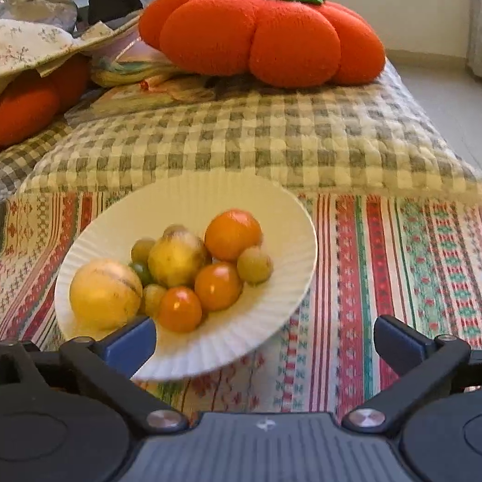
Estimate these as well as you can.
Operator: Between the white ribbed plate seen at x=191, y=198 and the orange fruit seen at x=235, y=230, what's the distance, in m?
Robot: ~0.091 metres
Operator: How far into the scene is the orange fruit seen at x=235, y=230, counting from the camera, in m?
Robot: ~0.256 metres
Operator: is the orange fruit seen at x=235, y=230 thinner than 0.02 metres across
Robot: No
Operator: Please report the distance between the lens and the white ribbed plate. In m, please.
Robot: ~0.325 metres
